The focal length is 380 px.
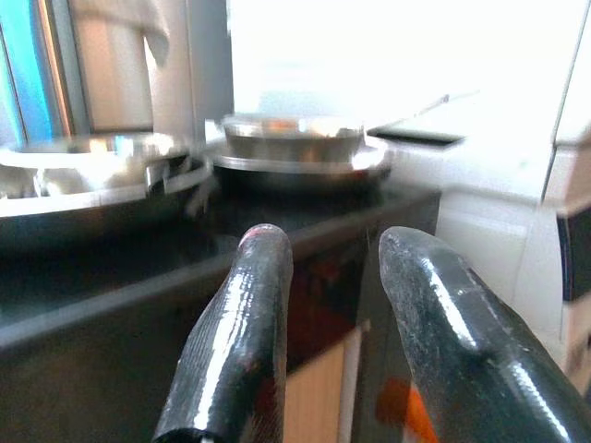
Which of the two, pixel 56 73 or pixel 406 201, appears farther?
pixel 56 73

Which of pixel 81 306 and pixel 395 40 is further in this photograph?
pixel 395 40

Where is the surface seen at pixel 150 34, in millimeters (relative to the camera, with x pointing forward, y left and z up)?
(527, 207, 259)

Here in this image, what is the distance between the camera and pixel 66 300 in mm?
152

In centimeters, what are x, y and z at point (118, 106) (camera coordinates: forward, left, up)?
(51.9, 24.8, 15.3)

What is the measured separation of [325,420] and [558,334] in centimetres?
23.6

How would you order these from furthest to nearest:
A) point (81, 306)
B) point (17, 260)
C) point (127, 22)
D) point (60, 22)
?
point (127, 22)
point (60, 22)
point (17, 260)
point (81, 306)

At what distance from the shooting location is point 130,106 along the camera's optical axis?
53.7 cm

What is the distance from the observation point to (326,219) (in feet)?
0.833

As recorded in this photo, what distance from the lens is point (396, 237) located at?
0.090 metres

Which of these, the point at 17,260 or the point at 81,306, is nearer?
the point at 81,306

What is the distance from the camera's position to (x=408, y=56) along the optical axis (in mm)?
398

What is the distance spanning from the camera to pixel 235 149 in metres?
0.323

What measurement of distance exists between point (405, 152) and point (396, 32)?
0.432ft

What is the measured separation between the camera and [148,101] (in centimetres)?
57.6

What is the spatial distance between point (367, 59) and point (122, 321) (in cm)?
39.4

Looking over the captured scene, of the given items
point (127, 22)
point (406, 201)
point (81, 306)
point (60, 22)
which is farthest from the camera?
point (127, 22)

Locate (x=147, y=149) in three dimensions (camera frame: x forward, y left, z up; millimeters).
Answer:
(281, 112, 49)

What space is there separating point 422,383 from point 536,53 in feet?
1.155

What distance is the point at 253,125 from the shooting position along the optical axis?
15.50 inches

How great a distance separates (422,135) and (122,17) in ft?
1.398

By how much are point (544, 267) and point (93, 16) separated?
1.942ft

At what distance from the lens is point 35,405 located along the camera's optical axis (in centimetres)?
13.9
